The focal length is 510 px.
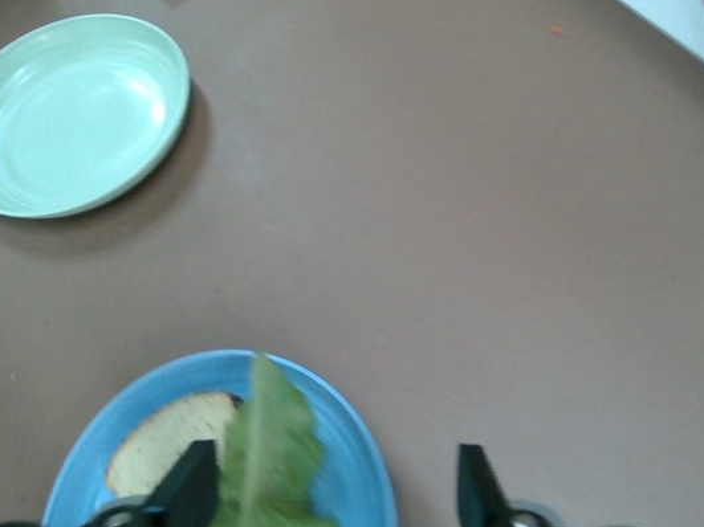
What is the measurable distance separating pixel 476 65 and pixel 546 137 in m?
0.087

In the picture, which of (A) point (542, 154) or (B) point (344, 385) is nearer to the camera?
(B) point (344, 385)

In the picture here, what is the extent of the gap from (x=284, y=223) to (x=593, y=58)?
277 millimetres

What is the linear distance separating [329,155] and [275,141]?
0.152 ft

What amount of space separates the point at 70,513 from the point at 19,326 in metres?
0.144

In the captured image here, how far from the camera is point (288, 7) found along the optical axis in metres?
0.465

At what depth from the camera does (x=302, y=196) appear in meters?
0.383

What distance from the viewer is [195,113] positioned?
428mm

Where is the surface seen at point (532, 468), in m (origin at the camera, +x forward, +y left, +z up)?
(0.290, -0.105, -0.119)

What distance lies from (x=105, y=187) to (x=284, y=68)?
0.173 m

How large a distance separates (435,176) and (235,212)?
0.492ft

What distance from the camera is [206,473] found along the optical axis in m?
0.145

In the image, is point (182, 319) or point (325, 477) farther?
point (182, 319)

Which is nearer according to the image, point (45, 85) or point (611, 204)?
point (611, 204)

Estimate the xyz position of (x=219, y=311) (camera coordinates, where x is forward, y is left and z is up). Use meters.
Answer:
(0.354, 0.090, -0.033)

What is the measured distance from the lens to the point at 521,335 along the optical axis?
322 mm

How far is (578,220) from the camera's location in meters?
0.348

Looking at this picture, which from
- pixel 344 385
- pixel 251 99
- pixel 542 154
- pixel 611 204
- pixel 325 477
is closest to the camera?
pixel 325 477

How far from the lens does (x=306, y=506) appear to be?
0.274m

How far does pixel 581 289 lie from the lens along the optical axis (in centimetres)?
32.9

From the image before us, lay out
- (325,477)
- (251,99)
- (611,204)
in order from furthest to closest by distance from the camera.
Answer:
1. (251,99)
2. (611,204)
3. (325,477)

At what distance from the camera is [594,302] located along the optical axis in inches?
12.76

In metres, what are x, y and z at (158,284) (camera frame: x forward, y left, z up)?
(0.369, 0.137, -0.015)
